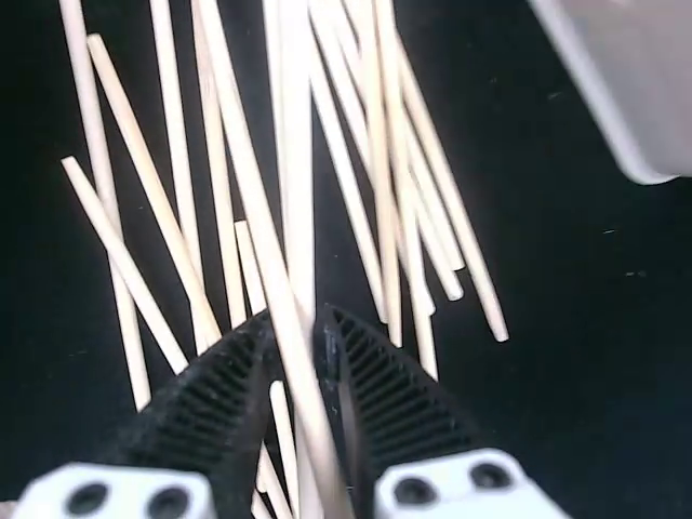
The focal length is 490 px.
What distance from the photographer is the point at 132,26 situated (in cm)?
16.3

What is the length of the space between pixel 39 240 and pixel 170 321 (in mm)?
52

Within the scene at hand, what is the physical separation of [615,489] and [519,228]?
142 millimetres

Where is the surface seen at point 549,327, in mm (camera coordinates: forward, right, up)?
(216, 92, -33)

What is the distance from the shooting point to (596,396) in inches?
8.92

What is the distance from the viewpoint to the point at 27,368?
0.582 ft

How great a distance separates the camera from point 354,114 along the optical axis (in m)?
0.184

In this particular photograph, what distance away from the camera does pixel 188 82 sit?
170mm

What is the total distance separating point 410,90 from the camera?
0.610ft

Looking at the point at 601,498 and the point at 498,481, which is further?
the point at 601,498

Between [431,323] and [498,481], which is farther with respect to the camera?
[431,323]

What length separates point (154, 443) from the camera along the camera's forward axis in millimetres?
85

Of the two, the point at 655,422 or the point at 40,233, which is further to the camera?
the point at 655,422

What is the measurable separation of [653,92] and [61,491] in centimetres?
23.1

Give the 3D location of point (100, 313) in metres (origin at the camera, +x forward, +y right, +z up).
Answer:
(0.179, -0.087, -0.022)

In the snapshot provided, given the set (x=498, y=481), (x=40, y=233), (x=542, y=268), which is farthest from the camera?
(x=542, y=268)

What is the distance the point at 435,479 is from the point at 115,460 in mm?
52

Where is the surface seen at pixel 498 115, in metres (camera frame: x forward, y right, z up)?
(0.194, 0.063, 0.054)

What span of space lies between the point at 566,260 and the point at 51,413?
21.3 centimetres

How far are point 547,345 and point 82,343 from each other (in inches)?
7.44

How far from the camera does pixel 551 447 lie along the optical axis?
226mm

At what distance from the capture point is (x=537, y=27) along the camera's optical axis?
19.1cm

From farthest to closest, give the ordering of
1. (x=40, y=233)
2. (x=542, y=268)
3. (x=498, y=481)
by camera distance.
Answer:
(x=542, y=268), (x=40, y=233), (x=498, y=481)
